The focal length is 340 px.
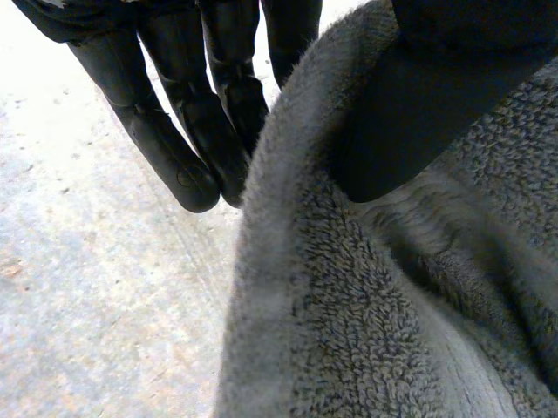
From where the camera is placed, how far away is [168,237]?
0.62 m

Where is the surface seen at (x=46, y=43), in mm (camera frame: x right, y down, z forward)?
(-396, -286, 576)

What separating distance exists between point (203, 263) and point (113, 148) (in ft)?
0.86

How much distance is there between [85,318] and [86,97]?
1.232 ft

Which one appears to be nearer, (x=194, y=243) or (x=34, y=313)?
(x=34, y=313)

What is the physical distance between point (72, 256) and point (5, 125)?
0.23 metres

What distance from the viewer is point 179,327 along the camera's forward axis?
0.60 meters

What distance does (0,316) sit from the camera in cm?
48.8

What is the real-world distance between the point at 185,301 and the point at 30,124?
388 millimetres

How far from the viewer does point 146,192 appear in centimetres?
61.6

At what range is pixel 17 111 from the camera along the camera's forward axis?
0.54m

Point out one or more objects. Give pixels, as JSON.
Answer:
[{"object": "towel", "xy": [366, 296]}]

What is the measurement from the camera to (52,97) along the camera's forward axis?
567mm

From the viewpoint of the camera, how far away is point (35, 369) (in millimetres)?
496

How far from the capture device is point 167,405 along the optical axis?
0.57 m

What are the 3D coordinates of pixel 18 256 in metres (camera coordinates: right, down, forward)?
(-0.392, 0.067, 0.510)
